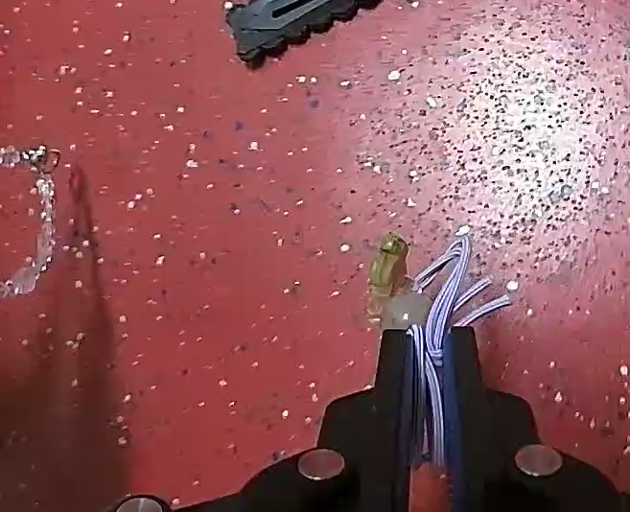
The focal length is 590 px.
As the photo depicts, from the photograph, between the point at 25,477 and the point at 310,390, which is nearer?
the point at 310,390

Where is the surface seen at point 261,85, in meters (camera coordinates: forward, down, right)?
(0.224, -0.066, -0.022)

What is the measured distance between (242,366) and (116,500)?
95mm

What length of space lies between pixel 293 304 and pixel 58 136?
6.01 inches

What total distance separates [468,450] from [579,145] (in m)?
0.130

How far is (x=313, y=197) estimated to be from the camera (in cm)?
21.1

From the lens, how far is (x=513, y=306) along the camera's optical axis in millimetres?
180

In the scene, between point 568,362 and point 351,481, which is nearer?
point 351,481

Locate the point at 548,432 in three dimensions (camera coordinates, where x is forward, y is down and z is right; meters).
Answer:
(0.173, 0.058, 0.072)

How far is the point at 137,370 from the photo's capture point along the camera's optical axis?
0.774 feet

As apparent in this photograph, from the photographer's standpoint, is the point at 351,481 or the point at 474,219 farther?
the point at 474,219

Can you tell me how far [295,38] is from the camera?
221 mm

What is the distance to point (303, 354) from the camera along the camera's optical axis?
207 millimetres

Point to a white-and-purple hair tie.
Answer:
(443, 304)

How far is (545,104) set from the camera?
181 mm

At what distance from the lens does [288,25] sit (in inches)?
8.48

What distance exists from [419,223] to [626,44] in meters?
0.096

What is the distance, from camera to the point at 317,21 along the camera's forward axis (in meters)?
0.212
